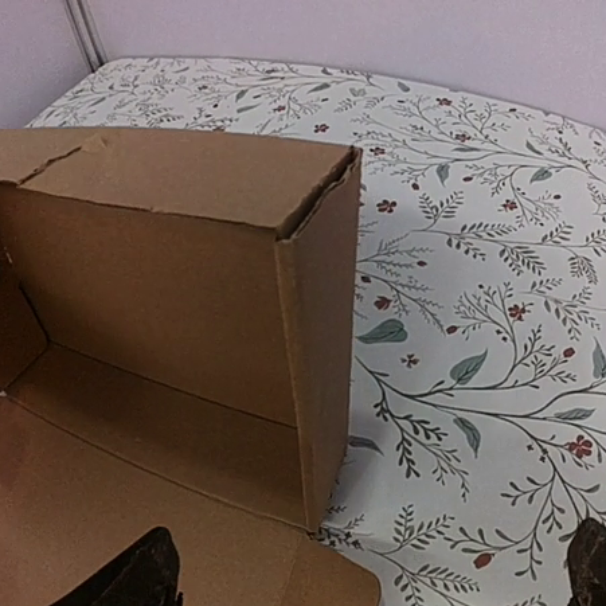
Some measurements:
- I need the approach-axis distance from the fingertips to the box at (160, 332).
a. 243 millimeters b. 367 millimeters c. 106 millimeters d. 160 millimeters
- d
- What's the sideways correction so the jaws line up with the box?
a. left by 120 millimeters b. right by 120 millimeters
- a
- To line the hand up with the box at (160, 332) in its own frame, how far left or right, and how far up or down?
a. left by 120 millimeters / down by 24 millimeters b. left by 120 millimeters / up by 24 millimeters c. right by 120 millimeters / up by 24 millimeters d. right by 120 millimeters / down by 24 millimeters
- a
